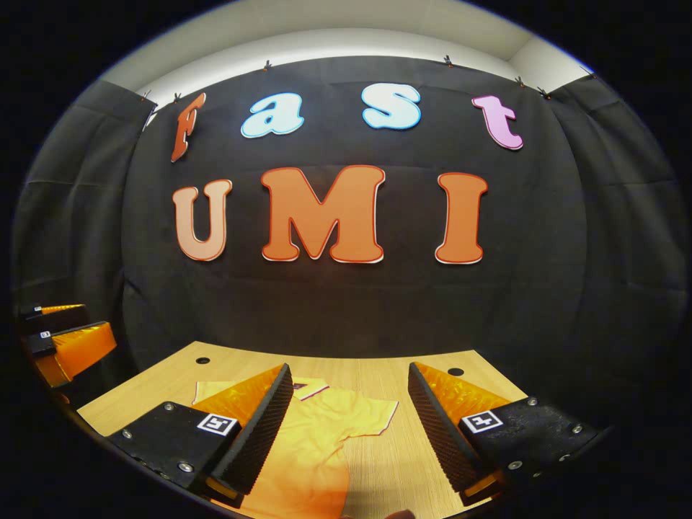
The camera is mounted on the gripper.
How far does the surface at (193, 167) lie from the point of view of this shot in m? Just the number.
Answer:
0.639
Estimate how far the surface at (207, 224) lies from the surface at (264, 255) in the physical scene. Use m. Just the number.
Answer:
0.254
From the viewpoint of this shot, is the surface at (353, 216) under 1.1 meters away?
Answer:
Yes.
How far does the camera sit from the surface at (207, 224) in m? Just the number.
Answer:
0.662
